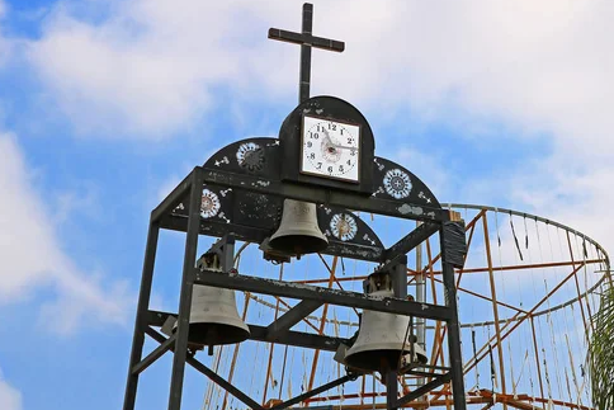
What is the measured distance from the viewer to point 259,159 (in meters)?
16.6

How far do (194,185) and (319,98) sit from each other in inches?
93.1

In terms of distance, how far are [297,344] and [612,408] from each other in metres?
6.18

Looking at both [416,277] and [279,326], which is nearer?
[279,326]

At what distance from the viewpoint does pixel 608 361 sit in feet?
45.7

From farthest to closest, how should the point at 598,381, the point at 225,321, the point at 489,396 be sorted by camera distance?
the point at 489,396, the point at 225,321, the point at 598,381

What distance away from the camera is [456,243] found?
706 inches

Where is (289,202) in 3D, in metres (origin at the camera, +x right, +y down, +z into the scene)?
(-0.27, -0.04, 17.90)

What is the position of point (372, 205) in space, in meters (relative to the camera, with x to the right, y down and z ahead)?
(0.96, 0.00, 16.92)

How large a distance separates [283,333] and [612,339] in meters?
6.03

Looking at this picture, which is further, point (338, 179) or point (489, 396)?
point (489, 396)

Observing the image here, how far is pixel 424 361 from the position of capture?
59.1 ft

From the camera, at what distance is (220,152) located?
54.4 feet

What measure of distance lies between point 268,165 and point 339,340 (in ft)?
11.9

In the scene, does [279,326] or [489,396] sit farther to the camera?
[489,396]

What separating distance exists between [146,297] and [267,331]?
2.11 meters

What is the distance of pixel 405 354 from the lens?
17.8 meters

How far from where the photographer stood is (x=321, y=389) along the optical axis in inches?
736

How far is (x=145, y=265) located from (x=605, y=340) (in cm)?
713

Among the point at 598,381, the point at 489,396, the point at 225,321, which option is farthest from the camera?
the point at 489,396

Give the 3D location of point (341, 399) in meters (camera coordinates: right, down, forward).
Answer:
(0.76, 4.23, 25.05)

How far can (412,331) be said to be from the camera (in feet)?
58.0

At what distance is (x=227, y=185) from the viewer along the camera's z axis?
16.3 metres
